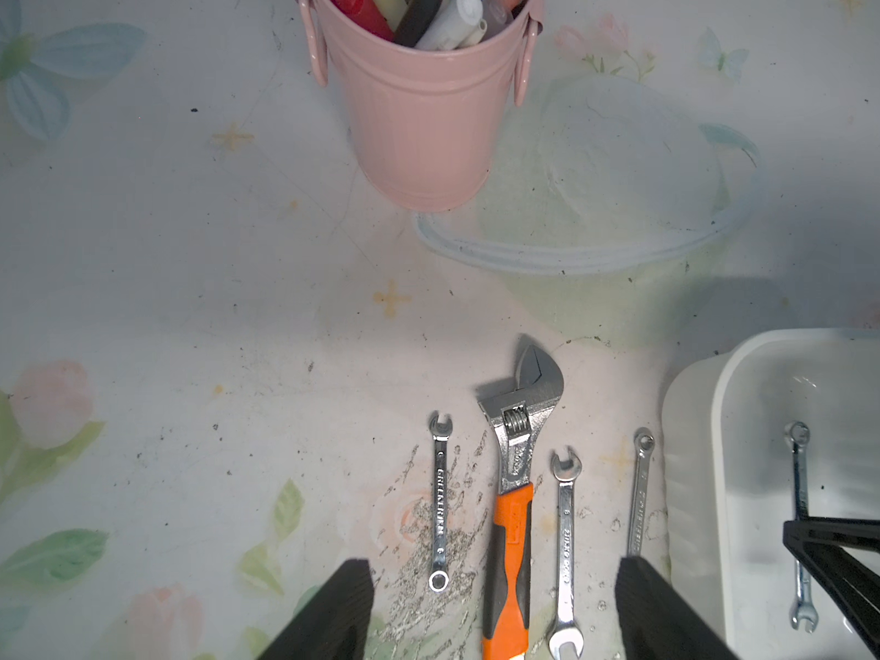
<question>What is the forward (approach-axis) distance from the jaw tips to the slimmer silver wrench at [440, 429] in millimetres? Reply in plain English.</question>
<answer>The forward offset of the slimmer silver wrench at [440, 429] from the gripper's fingertips along the tool axis is 129 mm.</answer>
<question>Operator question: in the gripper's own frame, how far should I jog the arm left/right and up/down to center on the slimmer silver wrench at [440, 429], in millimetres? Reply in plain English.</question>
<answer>To center the slimmer silver wrench at [440, 429] on the tool axis, the gripper moves 33 mm to the left and 60 mm down.</answer>
